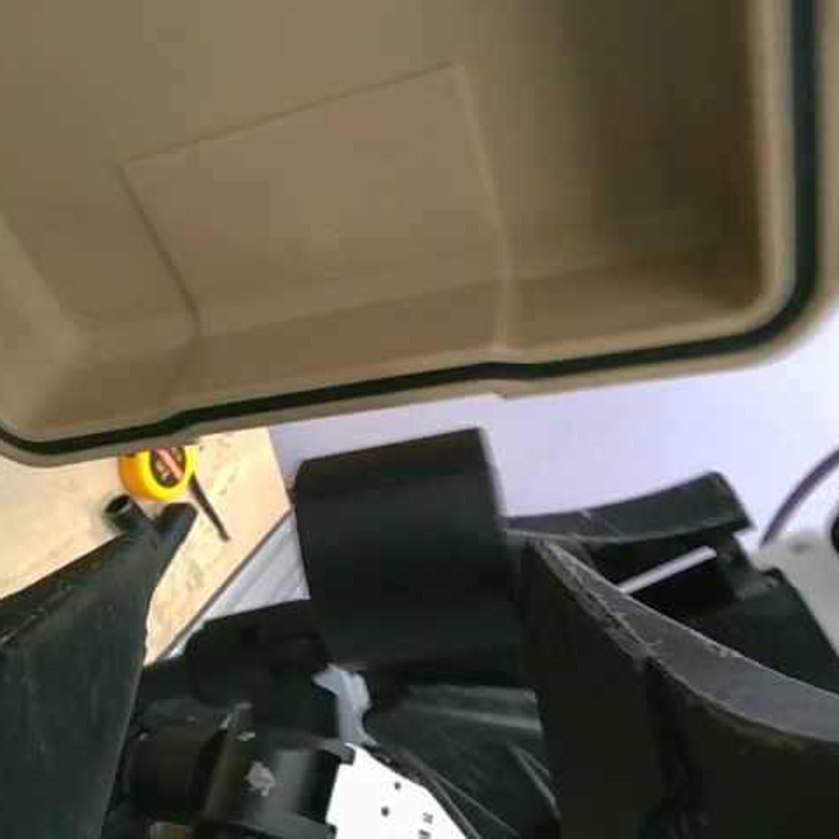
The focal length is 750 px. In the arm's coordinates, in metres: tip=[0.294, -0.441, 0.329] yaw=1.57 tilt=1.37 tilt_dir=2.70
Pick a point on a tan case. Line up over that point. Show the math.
Tan case: at (97, 226)
Where the gripper would land: (308, 550)
Gap right in the image: about 0.008 m, ignoring height (the point only appears left of the landing spot because of the viewpoint)
Gap up in the image: about 0.094 m
Image right, in the arm's axes = (cos(yaw), sin(yaw)) = (cos(1.57), sin(1.57)) = (0.001, 1.000)
Image up, in the arm's axes = (-sin(yaw), cos(yaw)) = (-1.000, 0.001)
Move = gap right * image right + gap up * image up = 0.008 * (0.001, 1.000) + 0.094 * (-1.000, 0.001) = (-0.094, 0.008) m
New position = tip + move = (0.294, -0.441) + (-0.094, 0.008) = (0.200, -0.433) m
Distance to move = sqrt((-0.094)^2 + 0.008^2) = 0.094 m
Lined up before moving (within 0.02 m)? 0.094 >= 0.02, so no
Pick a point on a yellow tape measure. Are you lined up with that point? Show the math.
Yellow tape measure: at (158, 471)
Where the gripper would land: (308, 550)
Gap right in the image: about 0.273 m, ignoring height (the point only appears left of the landing spot because of the viewpoint)
Gap up in the image: about 0.085 m
Image right, in the arm's axes = (cos(yaw), sin(yaw)) = (cos(1.57), sin(1.57)) = (0.001, 1.000)
Image up, in the arm's axes = (-sin(yaw), cos(yaw)) = (-1.000, 0.001)
Move = gap right * image right + gap up * image up = 0.273 * (0.001, 1.000) + 0.085 * (-1.000, 0.001) = (-0.085, 0.273) m
New position = tip + move = (0.294, -0.441) + (-0.085, 0.273) = (0.209, -0.168) m
Distance to move = sqrt((-0.085)^2 + 0.273^2) = 0.286 m
Lined up (within 0.02 m)? 0.286 >= 0.02, so no
